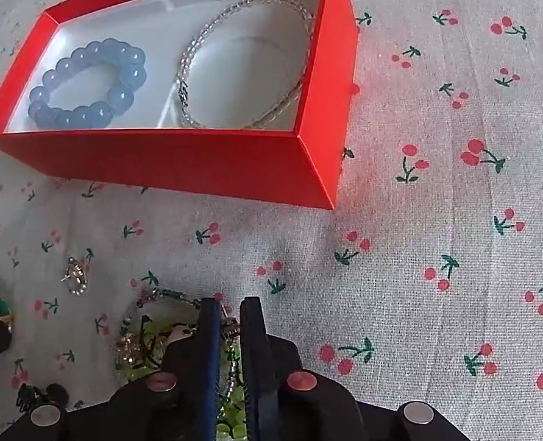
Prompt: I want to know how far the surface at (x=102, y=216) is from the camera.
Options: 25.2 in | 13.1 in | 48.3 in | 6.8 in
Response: 6.8 in

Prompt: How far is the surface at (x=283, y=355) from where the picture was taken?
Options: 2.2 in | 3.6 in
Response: 3.6 in

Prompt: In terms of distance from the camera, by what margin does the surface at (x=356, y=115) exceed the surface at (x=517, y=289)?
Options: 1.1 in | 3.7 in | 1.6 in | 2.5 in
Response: 1.6 in

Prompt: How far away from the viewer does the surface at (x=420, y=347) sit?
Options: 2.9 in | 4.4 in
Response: 4.4 in

